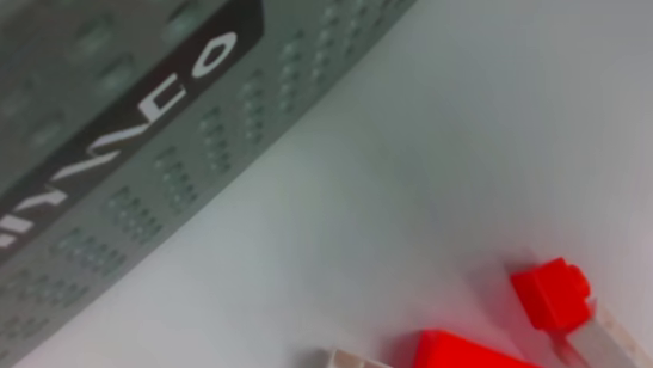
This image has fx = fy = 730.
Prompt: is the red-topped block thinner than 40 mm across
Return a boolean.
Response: True

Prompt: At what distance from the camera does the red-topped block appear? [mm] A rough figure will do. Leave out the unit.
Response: 179

